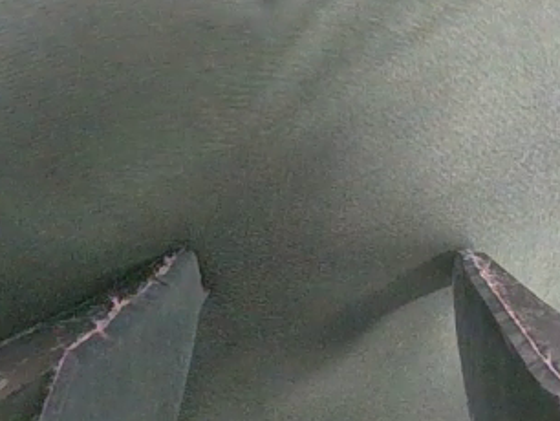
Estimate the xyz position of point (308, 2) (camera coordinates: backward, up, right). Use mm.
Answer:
(-111, 32, 5)

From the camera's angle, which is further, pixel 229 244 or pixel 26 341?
pixel 229 244

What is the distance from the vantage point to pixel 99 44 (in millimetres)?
111

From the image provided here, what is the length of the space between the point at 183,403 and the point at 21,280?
0.132 feet

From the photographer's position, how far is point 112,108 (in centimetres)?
11.7

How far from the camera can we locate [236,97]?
4.63 inches

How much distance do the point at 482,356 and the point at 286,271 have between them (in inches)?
1.59

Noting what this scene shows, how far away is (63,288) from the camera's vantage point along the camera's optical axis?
131 mm

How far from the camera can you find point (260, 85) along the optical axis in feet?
0.383

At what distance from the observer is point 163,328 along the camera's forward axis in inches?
5.12

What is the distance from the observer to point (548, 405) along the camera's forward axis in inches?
2.98

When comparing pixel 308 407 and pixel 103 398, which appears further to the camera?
pixel 308 407

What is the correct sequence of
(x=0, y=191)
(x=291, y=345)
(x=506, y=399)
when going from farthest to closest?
(x=291, y=345)
(x=0, y=191)
(x=506, y=399)

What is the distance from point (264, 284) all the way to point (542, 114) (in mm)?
61

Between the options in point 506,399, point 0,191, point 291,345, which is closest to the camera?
point 506,399

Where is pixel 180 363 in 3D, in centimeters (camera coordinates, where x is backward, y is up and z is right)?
(-14.1, -2.9, -1.9)

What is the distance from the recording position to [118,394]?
0.107 m

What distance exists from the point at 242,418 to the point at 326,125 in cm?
6.5

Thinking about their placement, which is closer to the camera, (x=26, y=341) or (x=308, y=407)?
(x=26, y=341)

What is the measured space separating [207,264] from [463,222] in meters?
0.049

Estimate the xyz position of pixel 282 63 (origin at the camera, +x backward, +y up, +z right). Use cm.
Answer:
(-11.5, 2.4, 0.1)

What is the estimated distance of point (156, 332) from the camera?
12.5cm

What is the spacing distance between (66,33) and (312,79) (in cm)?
3.8
